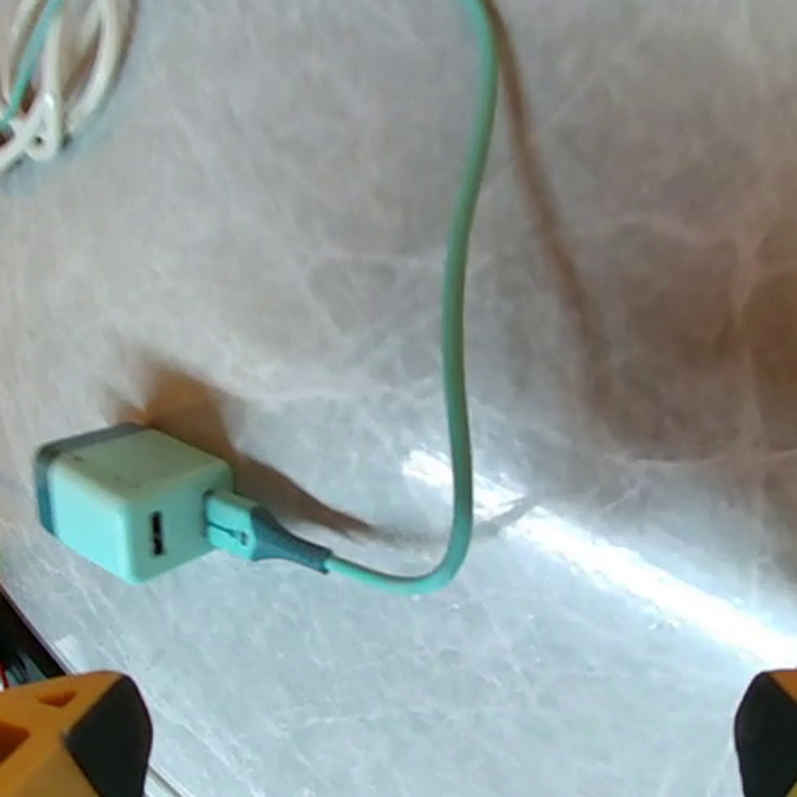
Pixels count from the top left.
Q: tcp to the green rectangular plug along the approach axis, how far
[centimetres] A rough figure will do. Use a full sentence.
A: Counting only the direction the gripper points, the green rectangular plug is ahead of the jaw tips by 6 centimeters.
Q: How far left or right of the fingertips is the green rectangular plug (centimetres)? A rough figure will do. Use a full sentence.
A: I need to move sideways to line up with the green rectangular plug, and the move is 8 centimeters left.
